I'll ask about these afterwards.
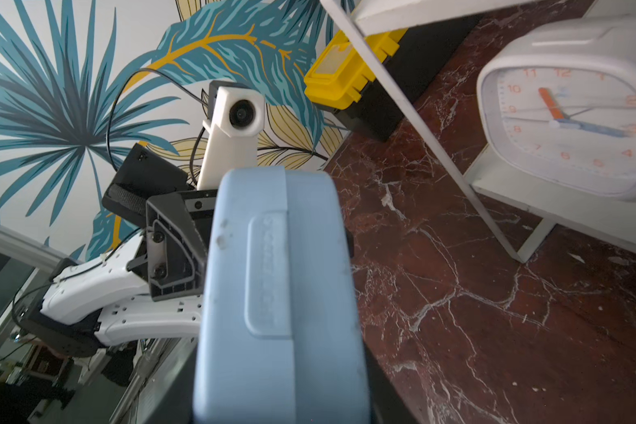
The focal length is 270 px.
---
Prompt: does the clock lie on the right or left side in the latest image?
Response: right

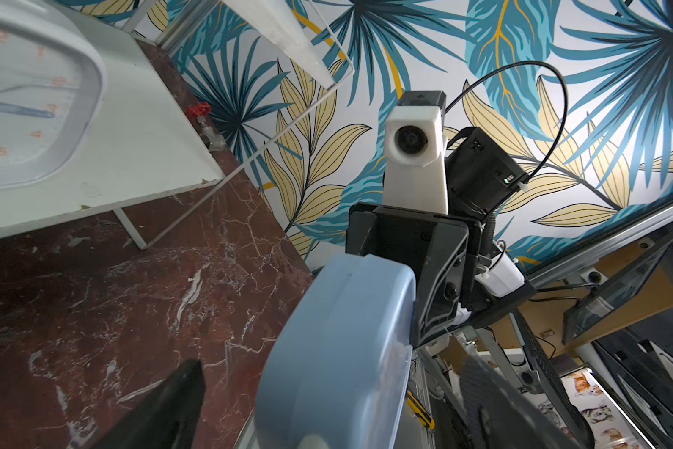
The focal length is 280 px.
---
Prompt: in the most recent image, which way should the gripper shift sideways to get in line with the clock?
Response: left

